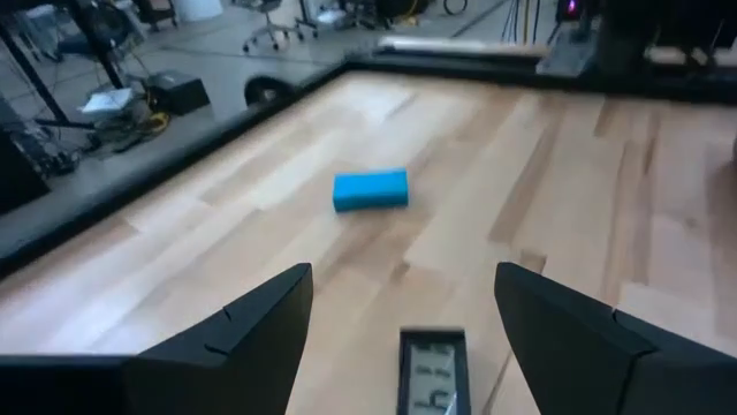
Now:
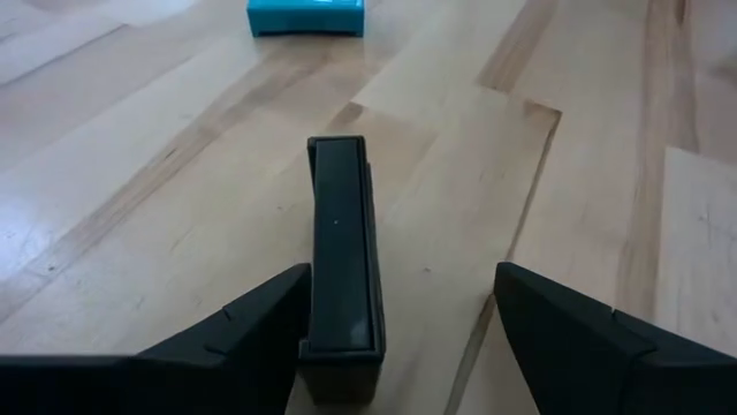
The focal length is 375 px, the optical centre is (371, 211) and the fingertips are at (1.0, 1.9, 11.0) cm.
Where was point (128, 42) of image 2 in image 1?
[261, 223]
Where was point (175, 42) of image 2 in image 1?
[289, 220]
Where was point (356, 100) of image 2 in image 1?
[405, 259]
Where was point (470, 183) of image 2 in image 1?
[480, 318]
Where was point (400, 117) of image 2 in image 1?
[434, 270]
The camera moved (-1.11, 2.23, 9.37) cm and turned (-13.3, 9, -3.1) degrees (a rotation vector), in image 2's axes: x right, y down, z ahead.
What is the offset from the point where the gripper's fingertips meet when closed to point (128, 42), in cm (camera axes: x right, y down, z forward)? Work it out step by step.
Match in image 1: (261, 223)
Lens distortion: small
With the camera's turn undone = (261, 223) rotated by (13.3, -9, 3.1) degrees = (192, 124)
Disparity in y = 124 - 42 = 82 px
Pixels from centre = 124 - 211 = -87 px
Depth = (focal length * move down - pixels from centre * move ahead) / disparity = (375 * 2.23 - (-87) * 9.37) / 82 = (836.25 - (-815.19)) / 82 = 1651.44 / 82 = 20.1 cm
Right of the camera ~ -13.2 cm
Down from the camera ~ -9.2 cm
From the fingertips = (right, down, depth) - fingertips = (-13.2, -9.2, 20.1) - (1.0, 1.9, 11.0) = (-14.2, -11.1, 9.1) cm
Between the fingers? no
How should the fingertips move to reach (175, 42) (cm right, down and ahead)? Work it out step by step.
Match in image 1: (289, 220)
Lens distortion: small
With the camera's turn undone = (289, 220) rotated by (13.3, -9, 3.1) degrees = (224, 123)
Disparity in y = 123 - 42 = 81 px
Pixels from centre = 123 - 211 = -88 px
Depth = (focal length * move down - pixels from centre * move ahead) / disparity = (375 * 2.23 - (-88) * 9.37) / 81 = (836.25 - (-824.56)) / 81 = 1660.81 / 81 = 20.5 cm
Right of the camera ~ -10.9 cm
Down from the camera ~ -9.4 cm
From the fingertips = (right, down, depth) - fingertips = (-10.9, -9.4, 20.5) - (1.0, 1.9, 11.0) = (-11.9, -11.3, 9.5) cm
Between the fingers? no
